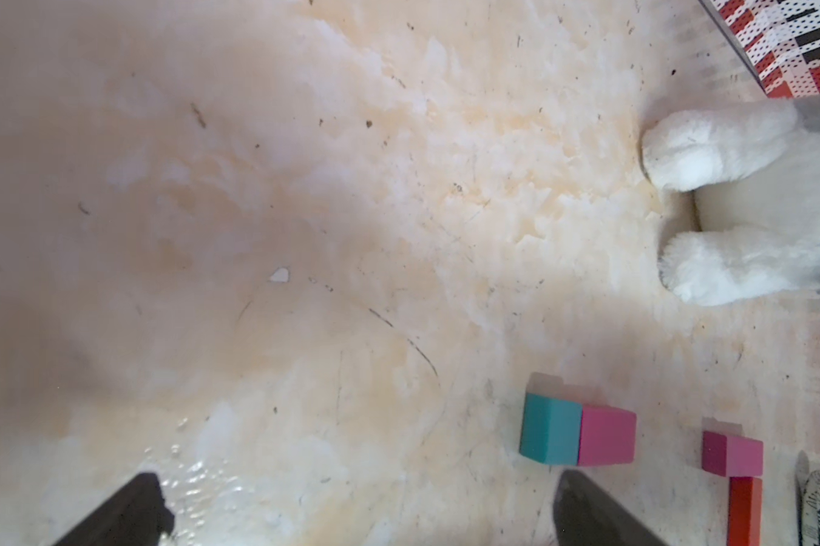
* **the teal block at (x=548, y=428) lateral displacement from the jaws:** 3.8 inches right.
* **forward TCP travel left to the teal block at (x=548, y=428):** 3.3 inches.
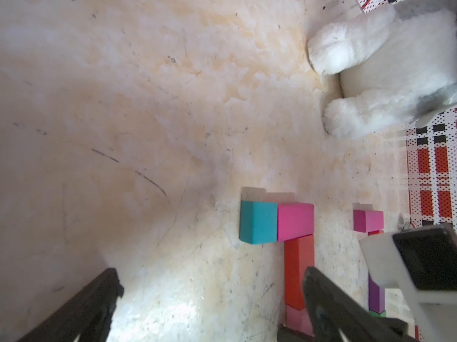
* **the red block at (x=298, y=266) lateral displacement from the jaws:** 3.3 inches right.
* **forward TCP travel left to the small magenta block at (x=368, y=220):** 6.3 inches.
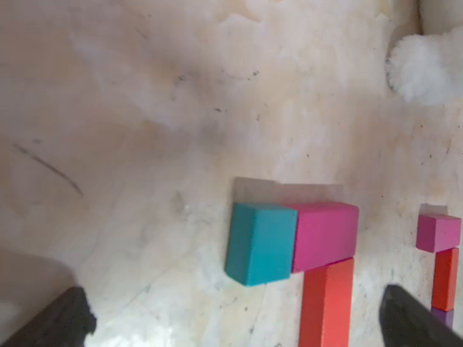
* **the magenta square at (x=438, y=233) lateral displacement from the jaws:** 7.6 inches right.
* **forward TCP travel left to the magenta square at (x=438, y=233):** 5.9 inches.
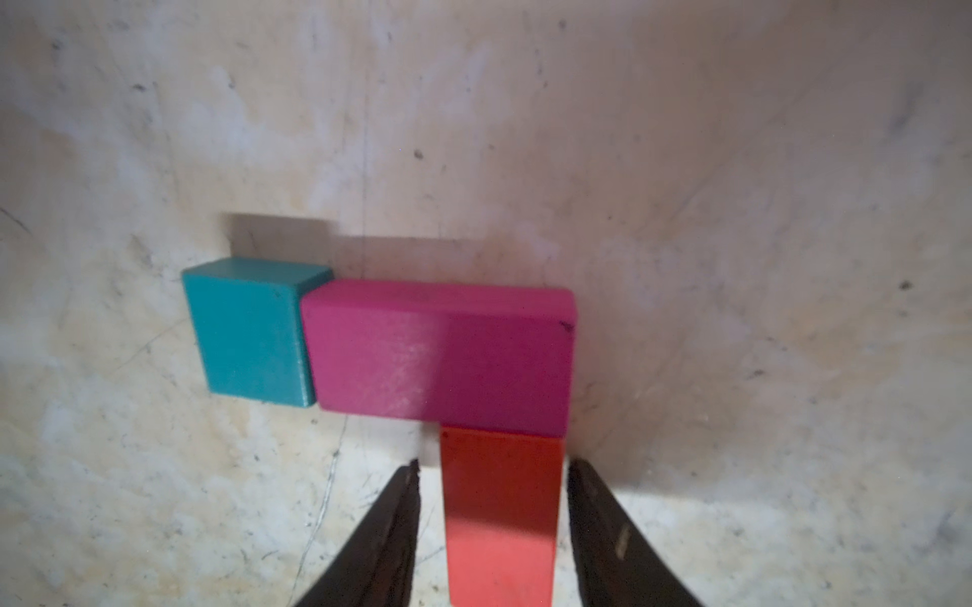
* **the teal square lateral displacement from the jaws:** 2.2 inches left.
